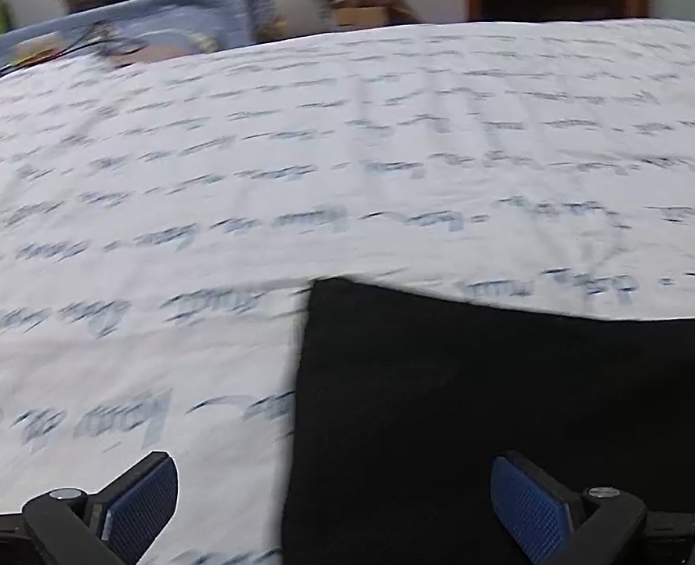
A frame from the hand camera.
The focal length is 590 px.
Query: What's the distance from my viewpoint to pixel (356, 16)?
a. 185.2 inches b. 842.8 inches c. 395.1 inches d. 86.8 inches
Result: d.
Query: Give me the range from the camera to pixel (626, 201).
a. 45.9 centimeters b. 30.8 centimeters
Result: b.
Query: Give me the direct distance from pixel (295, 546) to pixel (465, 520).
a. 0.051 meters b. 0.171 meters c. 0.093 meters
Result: a.
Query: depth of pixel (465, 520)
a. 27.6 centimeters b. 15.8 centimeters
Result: b.
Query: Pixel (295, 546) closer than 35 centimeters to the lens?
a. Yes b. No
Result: a.
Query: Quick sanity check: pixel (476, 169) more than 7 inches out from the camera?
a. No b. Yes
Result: b.
